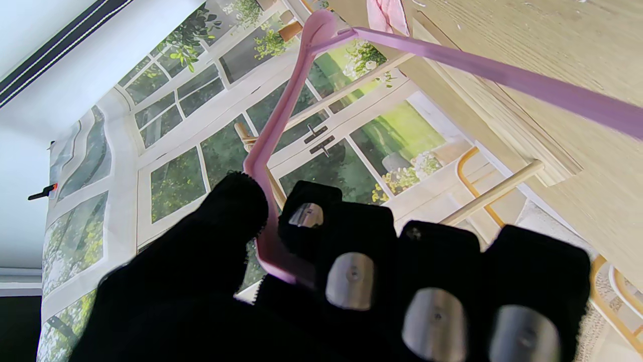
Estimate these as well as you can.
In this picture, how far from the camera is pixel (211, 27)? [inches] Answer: 41.9
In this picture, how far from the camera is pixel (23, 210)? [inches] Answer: 50.1
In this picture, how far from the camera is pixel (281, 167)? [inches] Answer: 29.6
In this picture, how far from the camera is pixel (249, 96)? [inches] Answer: 35.0
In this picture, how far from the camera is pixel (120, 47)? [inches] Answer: 40.4
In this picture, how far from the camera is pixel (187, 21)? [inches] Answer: 43.5
